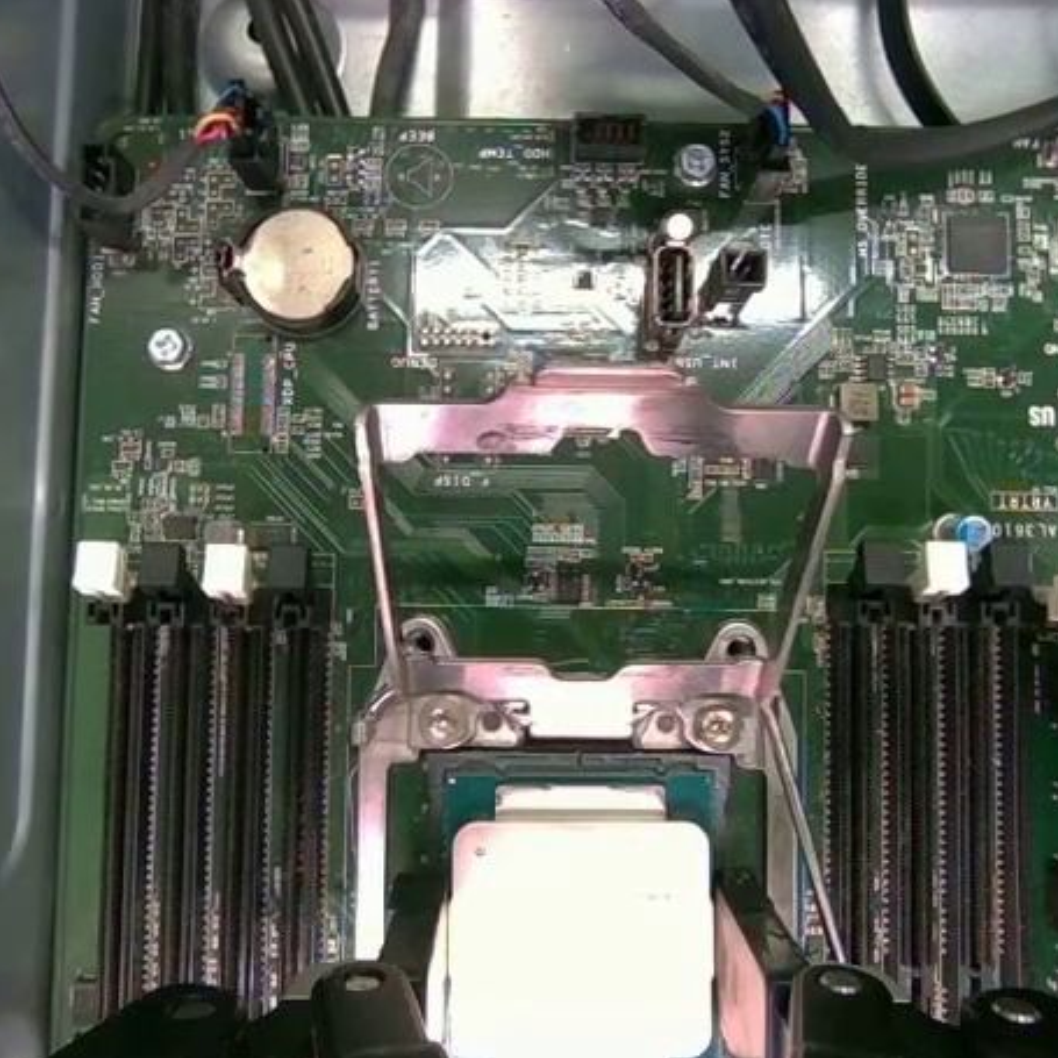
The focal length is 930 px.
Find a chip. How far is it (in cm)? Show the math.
Pixel: (980, 247)
Endpoints: (947, 245), (1010, 245)
Apparent size = 1010 - 947 = 63 px
Actual size ≈ 1.1 cm
Distance from the camera = focal length × actual size / apparent size = 930 × 1.1 / 63 = 16.2 cm
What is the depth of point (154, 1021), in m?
0.096
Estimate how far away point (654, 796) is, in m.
0.153
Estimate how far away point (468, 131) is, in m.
0.169
